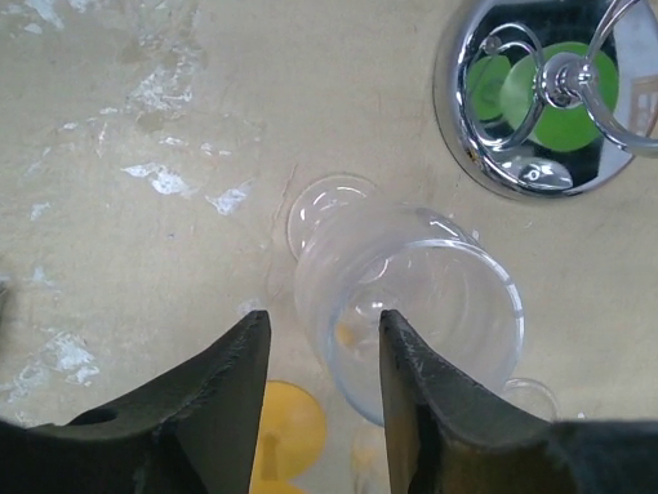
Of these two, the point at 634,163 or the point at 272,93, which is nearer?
the point at 272,93

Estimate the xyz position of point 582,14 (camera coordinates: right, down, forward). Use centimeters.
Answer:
(14.9, -13.7, 28.3)

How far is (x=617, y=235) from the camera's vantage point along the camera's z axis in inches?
13.22

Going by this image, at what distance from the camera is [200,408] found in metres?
0.08

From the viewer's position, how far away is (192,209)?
0.989ft

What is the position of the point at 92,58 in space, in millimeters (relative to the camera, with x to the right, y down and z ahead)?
(-130, -104, 278)

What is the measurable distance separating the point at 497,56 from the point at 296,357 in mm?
223

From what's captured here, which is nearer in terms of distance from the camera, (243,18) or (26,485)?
(26,485)

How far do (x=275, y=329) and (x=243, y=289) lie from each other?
3.3cm

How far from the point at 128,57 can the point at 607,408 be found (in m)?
0.40

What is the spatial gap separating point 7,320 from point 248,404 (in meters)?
0.26

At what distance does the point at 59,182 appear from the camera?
0.952ft

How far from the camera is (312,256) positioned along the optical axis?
1.009ft

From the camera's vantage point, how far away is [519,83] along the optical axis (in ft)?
0.95

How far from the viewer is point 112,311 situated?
12.17 inches

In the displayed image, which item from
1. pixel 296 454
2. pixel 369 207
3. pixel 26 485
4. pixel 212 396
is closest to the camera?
pixel 26 485

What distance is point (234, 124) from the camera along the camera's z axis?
29.4 cm
